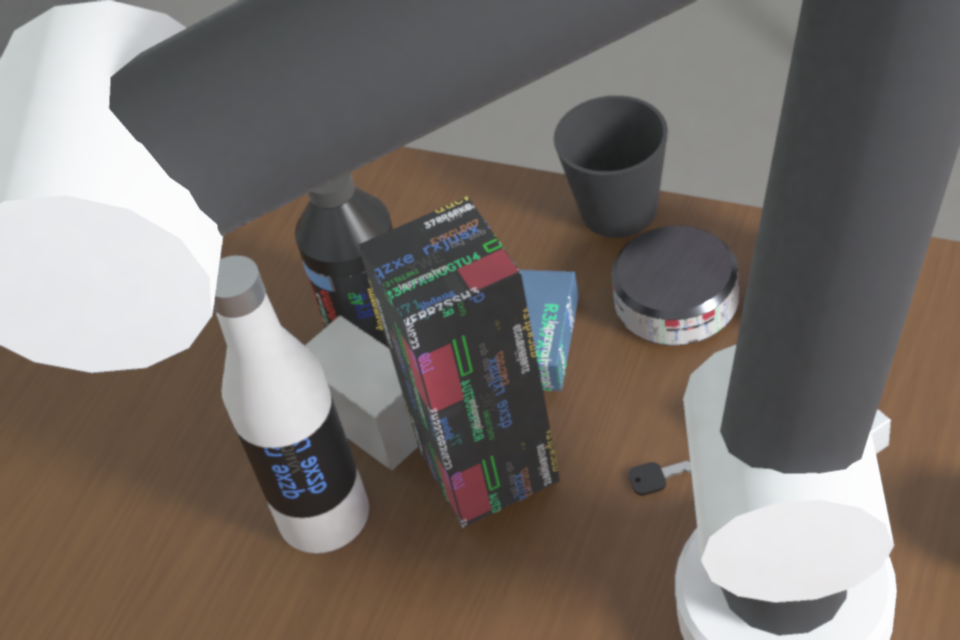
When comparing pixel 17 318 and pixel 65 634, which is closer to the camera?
pixel 17 318

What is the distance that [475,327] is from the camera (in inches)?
35.34

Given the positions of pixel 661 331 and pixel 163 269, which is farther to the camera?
pixel 661 331

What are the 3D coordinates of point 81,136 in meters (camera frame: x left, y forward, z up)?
(0.138, 0.560, 0.063)

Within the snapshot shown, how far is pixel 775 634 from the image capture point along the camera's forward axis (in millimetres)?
905

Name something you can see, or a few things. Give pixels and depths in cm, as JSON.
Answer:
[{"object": "cup", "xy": [610, 148], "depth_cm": 117.6}, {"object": "can", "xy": [675, 285], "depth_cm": 108.1}]

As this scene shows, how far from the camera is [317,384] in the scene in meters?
0.93

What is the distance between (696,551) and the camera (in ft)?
3.11

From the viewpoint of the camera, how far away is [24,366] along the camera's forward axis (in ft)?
3.83

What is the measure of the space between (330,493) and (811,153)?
1.462 feet

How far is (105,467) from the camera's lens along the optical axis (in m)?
1.10

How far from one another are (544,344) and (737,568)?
0.29 metres

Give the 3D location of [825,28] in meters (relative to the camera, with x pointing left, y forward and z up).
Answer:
(-0.128, 0.599, 0.108)

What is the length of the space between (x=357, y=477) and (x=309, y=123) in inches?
19.13

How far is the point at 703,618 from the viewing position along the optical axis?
0.92 m

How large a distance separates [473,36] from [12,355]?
726 millimetres

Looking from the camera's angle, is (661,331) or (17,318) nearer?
(17,318)

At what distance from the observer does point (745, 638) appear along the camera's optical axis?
907mm
